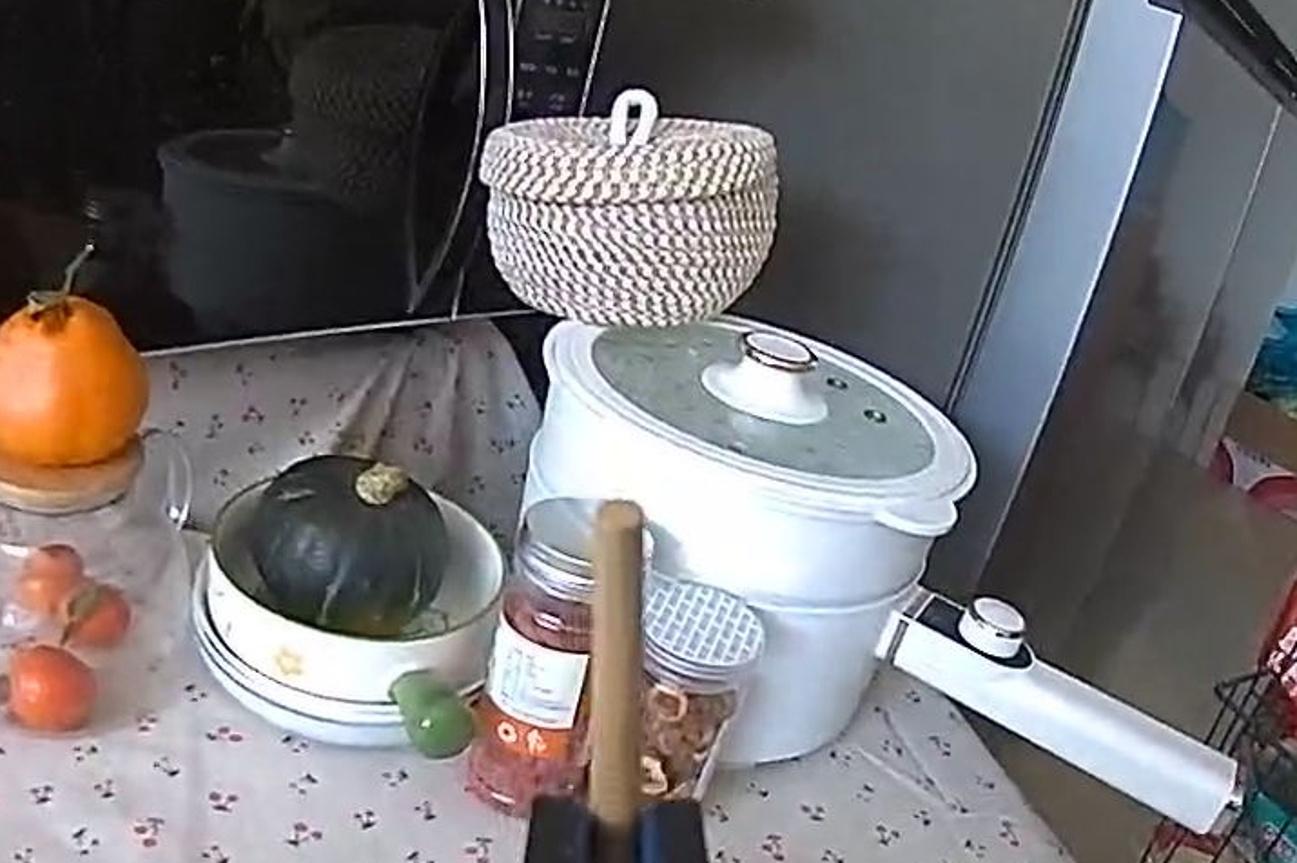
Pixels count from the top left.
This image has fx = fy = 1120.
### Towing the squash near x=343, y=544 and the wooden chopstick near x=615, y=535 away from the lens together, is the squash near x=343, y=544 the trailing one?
No.

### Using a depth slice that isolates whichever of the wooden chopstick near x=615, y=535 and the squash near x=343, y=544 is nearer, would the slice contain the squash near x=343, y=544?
No.

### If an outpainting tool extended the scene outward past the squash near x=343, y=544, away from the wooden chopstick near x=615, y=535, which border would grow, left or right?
Left.

